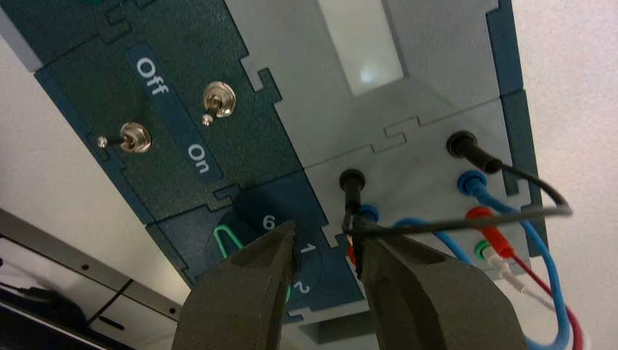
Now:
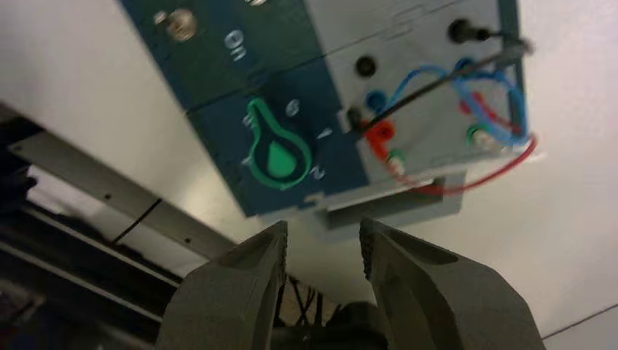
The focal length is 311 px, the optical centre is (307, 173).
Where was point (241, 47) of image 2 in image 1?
[204, 161]
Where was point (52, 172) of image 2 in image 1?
[24, 246]
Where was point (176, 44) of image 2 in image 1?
[131, 157]
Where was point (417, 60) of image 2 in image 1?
[413, 173]
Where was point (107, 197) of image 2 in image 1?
[84, 267]
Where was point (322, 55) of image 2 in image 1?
[300, 168]
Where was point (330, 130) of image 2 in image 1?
[314, 246]
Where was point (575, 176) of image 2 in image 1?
[599, 260]
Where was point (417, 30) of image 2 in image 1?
[410, 142]
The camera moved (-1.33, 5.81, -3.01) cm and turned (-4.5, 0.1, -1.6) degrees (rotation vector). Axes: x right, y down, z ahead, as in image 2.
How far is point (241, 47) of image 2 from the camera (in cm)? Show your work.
Match in image 1: (204, 161)
Lens distortion: small
Without the rotation = (204, 161) rotated by (4.5, -0.1, 1.6) degrees = (203, 133)
Disparity in y = 133 - 47 = 86 px
Pixels from centre = 133 - 173 = -40 px
Depth = (focal length * move down - pixels from centre * move ahead) / disparity = (311 * 5.81 - (-40) * (-3.01)) / 86 = (1806.91 - 120.4) / 86 = 1686.51 / 86 = 19.6 cm
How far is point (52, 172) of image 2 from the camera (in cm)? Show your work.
Match in image 1: (24, 246)
Lens distortion: small
Without the rotation = (24, 246) rotated by (4.5, -0.1, 1.6) degrees = (25, 213)
Disparity in y = 213 - 172 = 41 px
Pixels from centre = 213 - 173 = 40 px
Depth = (focal length * move down - pixels from centre * move ahead) / disparity = (311 * 5.81 - 40 * (-3.01)) / 41 = (1806.91 - (-120.4)) / 41 = 1927.31 / 41 = 47.0 cm
